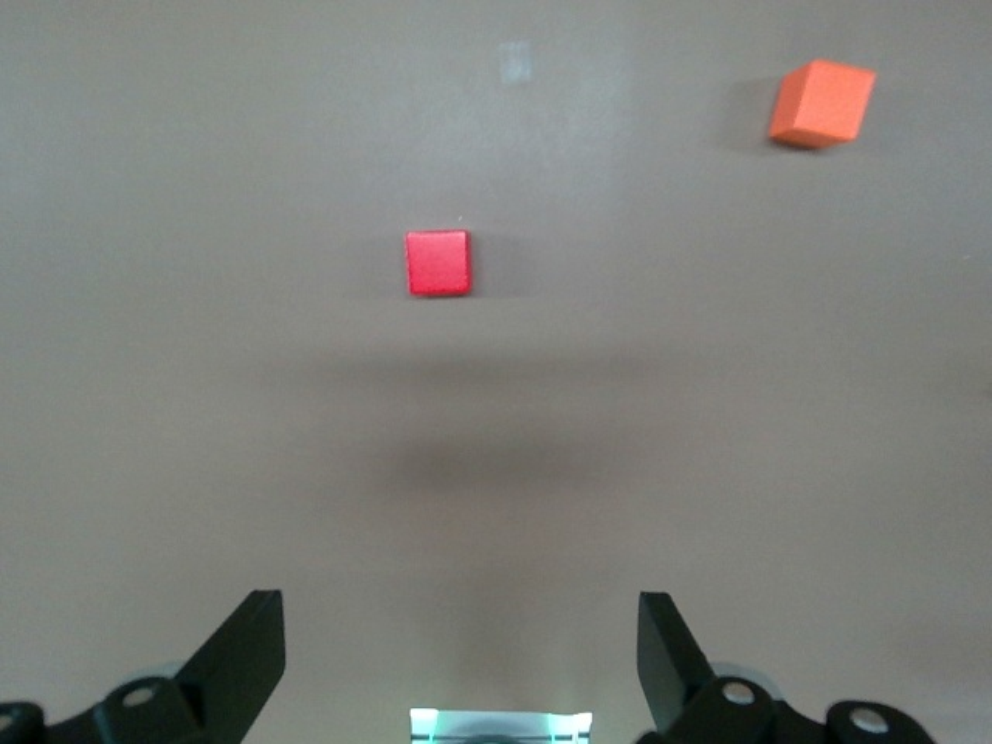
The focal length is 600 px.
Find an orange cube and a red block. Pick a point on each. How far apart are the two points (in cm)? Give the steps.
Orange cube: at (822, 104), depth ≈ 45.3 cm
Red block: at (437, 261), depth ≈ 48.2 cm
Gap across the image ≈ 31.6 cm
Depth gap = 48.2 − 45.3 = 2.9 cm
Distance = √(gap across the image² + depth gap²) = √(31.6² + 2.9²) = 31.7 cm
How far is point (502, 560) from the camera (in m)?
0.594
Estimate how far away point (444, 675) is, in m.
0.628
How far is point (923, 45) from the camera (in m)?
0.480
